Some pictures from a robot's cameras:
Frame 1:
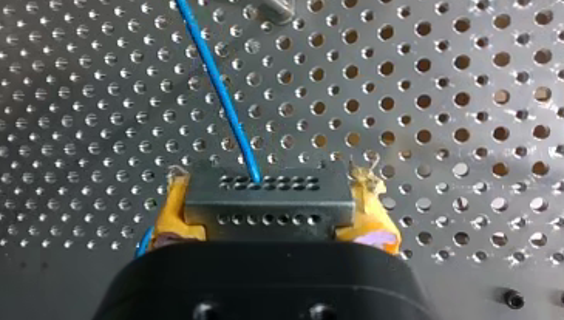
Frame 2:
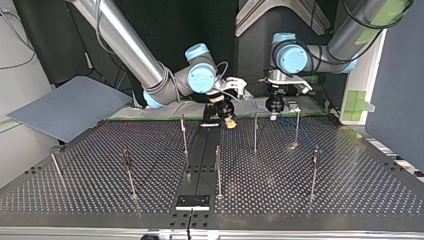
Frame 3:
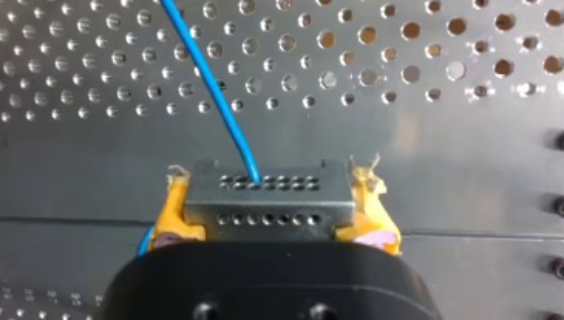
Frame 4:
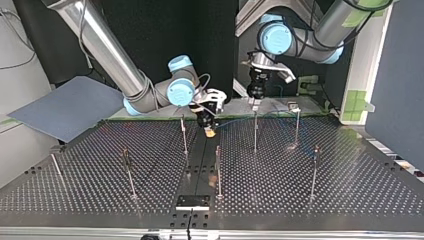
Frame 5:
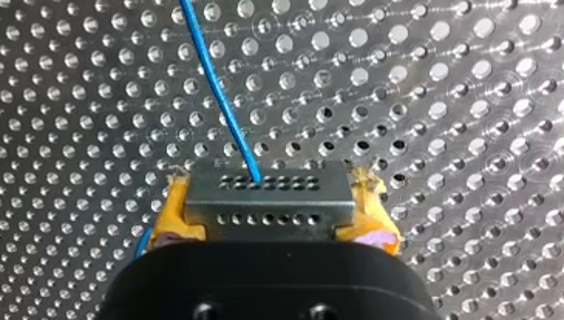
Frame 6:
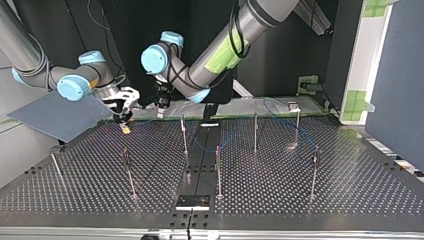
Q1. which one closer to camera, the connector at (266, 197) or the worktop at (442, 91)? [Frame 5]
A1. The connector.

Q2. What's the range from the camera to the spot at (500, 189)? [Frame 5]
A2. 25.4 cm.

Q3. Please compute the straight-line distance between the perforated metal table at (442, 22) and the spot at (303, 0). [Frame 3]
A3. 6.7 cm.

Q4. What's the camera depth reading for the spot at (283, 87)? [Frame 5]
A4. 26.5 cm.

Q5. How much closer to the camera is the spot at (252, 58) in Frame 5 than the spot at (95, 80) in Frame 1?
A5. 5.3 cm.

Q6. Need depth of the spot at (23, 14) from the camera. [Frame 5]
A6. 29.4 cm.

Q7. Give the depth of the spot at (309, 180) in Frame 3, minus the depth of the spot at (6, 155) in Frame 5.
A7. -20.7 cm.

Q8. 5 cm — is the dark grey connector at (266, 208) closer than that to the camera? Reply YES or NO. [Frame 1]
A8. NO.

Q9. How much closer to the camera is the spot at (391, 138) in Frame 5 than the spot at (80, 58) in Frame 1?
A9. 5.7 cm.

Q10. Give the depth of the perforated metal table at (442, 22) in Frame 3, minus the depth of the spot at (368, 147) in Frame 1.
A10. -6.1 cm.

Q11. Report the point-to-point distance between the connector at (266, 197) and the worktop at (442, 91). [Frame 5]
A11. 16.1 cm.

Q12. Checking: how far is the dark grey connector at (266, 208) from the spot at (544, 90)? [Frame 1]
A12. 20.5 cm.

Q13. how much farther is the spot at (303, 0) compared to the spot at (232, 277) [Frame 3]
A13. 15.2 cm.

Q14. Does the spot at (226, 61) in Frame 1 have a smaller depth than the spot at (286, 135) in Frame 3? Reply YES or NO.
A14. NO.

